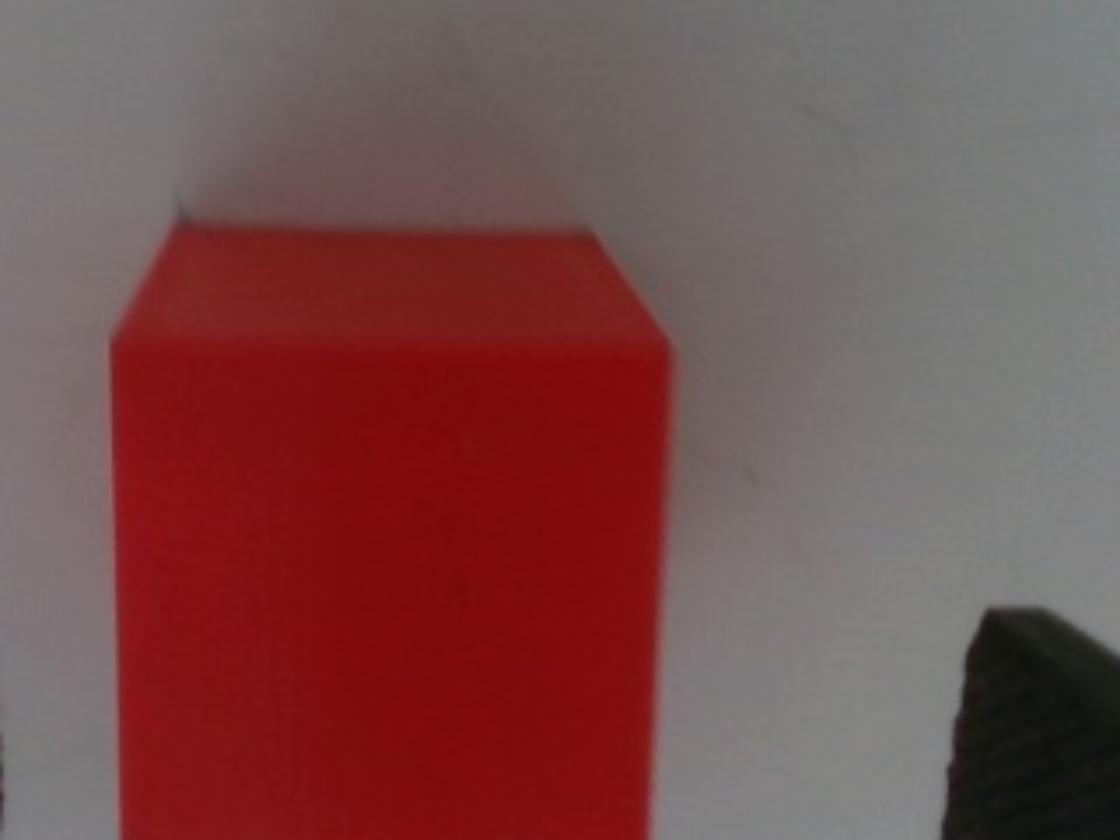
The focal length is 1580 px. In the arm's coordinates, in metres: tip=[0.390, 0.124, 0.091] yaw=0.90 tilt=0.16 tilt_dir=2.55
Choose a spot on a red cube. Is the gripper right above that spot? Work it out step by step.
Red cube: at (390, 540)
Spot straight below the gripper: (469, 576)
Offset right in the image: about -0.007 m
Offset up in the image: about 0.003 m
Image right, in the arm's axes = (cos(yaw), sin(yaw)) = (cos(0.90), sin(0.90)) = (0.622, 0.783)
Image up, in the arm's axes = (-sin(yaw), cos(yaw)) = (-0.783, 0.622)
Move = offset right * image right + offset up * image up = -0.007 * (0.622, 0.783) + 0.003 * (-0.783, 0.622) = (-0.007, -0.004) m
Goal = tip + move = (0.390, 0.124) + (-0.007, -0.004) = (0.383, 0.120) m
Length of the move = sqrt((-0.007)^2 + (-0.004)^2) = 0.008 m
Lined up (within 0.02 m)? 0.008 < 0.02, so yes
